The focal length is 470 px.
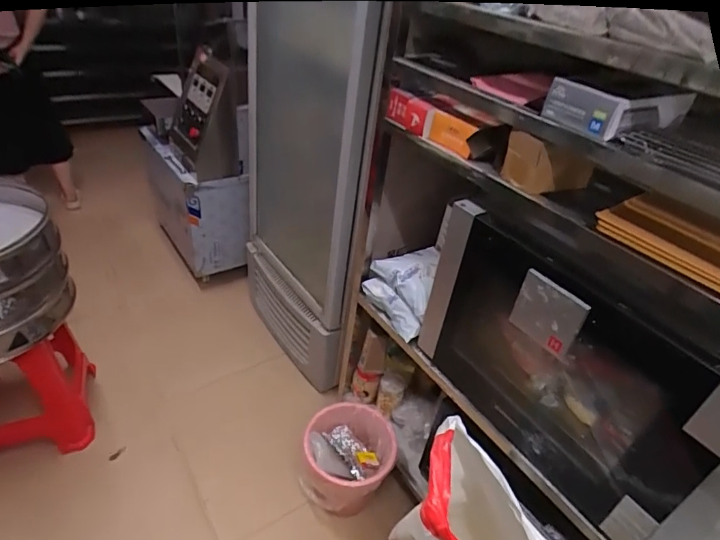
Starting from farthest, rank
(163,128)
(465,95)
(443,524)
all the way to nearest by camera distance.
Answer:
(163,128) > (465,95) > (443,524)

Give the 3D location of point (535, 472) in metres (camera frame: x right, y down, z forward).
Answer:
(0.369, 0.427, 0.980)

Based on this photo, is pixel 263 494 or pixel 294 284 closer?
pixel 294 284

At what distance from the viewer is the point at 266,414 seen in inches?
88.21

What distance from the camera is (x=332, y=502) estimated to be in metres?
1.336

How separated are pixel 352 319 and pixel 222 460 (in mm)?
1321

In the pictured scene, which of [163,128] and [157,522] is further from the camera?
[163,128]

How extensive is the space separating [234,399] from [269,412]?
0.648 ft

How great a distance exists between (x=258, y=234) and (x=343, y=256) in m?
0.586

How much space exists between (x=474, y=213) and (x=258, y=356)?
150.9cm

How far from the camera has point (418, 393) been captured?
1576 mm

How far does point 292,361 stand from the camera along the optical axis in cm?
202.9

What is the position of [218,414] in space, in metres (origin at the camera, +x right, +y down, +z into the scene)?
(-0.703, 0.720, 2.315)

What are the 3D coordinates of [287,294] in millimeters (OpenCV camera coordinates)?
(-284, 95, 1824)

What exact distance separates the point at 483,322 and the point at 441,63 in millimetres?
609

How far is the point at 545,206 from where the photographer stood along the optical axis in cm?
79.7

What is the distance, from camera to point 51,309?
1.341 metres

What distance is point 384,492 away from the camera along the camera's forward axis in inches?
59.17

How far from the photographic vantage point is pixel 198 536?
4.212 ft

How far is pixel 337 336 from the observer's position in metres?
1.640

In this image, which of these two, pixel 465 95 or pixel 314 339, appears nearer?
pixel 465 95

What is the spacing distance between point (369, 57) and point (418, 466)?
4.002 feet

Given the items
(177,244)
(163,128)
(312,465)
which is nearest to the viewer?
(312,465)
